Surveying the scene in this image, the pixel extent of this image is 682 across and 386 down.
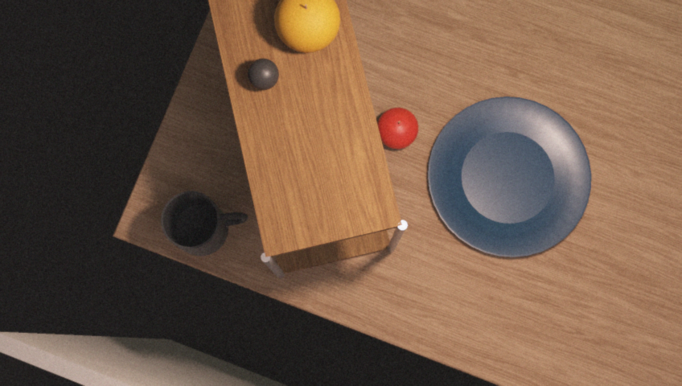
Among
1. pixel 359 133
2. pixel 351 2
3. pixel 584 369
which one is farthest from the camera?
pixel 351 2

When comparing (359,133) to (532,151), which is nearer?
(359,133)

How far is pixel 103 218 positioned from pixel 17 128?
1.064ft

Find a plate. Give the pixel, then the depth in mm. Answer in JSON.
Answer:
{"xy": [509, 176], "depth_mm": 1397}

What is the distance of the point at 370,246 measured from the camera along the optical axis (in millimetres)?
1370

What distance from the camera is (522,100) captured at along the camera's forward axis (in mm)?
1403

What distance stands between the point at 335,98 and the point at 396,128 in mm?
230

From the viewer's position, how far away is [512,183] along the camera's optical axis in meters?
1.395

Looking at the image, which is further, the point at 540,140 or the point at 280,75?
the point at 540,140

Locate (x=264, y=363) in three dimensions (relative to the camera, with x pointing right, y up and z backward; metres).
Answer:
(-0.184, -0.412, -2.183)

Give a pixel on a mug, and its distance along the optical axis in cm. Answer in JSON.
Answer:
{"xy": [197, 223], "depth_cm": 138.6}

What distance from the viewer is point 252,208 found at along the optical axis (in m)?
1.394

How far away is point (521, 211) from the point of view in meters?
1.388

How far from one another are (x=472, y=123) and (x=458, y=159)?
0.061 meters

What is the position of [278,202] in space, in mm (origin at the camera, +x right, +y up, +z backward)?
(-78, -12, -1122)

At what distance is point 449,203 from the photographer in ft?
4.530

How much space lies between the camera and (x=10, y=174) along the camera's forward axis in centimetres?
226.2

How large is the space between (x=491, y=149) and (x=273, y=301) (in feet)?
3.141

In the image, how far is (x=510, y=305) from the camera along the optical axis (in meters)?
1.368
